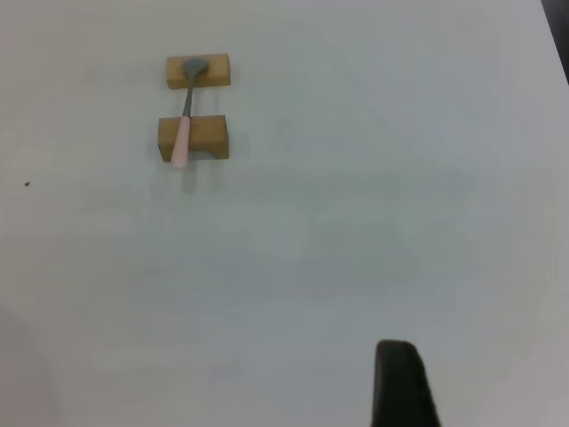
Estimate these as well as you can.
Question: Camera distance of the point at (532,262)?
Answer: 50.6 cm

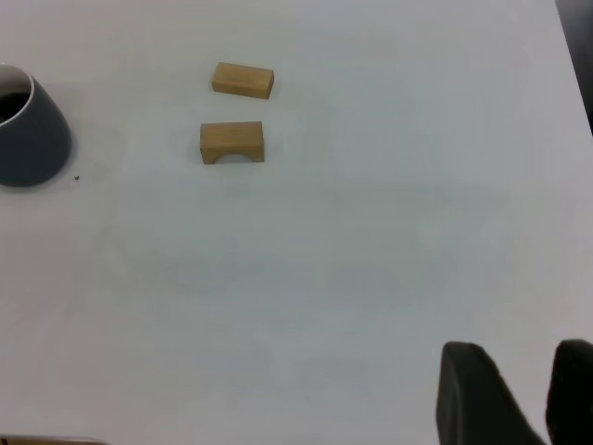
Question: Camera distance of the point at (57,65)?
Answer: 63.0 cm

